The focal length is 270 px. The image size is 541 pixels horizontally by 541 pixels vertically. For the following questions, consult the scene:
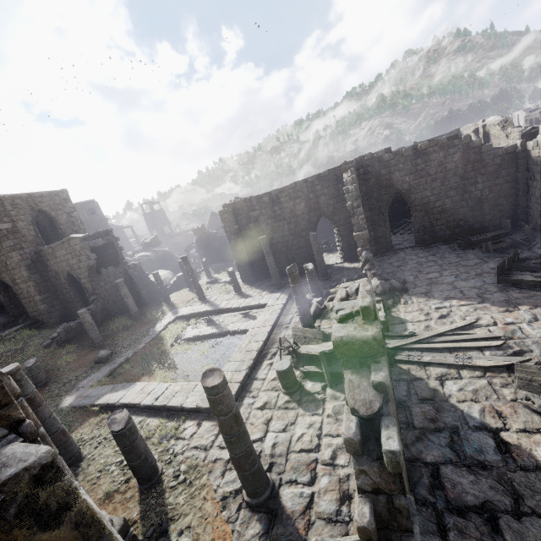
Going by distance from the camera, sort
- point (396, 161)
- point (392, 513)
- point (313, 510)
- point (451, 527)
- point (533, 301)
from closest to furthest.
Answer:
1. point (392, 513)
2. point (451, 527)
3. point (313, 510)
4. point (533, 301)
5. point (396, 161)

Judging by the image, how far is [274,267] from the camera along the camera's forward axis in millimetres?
19438

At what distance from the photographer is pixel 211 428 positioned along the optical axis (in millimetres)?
8828

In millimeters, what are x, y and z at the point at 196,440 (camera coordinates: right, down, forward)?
(-2331, 5367, 8523)

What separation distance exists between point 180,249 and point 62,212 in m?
31.4

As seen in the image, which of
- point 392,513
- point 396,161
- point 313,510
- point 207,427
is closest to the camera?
point 392,513

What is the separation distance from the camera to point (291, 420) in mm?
8180

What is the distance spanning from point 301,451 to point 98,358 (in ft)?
44.4

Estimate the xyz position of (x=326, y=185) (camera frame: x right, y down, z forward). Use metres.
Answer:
(4.03, -6.08, 19.38)

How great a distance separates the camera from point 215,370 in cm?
575

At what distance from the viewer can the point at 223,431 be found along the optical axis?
5.68m

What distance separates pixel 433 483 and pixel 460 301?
26.5 feet

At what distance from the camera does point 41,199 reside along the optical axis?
22.7 metres

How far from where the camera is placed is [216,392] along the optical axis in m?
5.45

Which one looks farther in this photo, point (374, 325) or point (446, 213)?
point (446, 213)

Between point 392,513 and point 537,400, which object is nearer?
point 392,513

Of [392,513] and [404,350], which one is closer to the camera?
[392,513]

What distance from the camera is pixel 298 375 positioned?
9.97 m

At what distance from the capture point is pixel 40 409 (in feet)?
27.3

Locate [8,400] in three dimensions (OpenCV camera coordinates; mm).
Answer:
(-3903, 1936, 4035)

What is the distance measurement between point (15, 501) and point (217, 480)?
4973 mm

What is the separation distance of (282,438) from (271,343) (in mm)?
5149

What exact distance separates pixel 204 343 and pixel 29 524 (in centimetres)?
1238
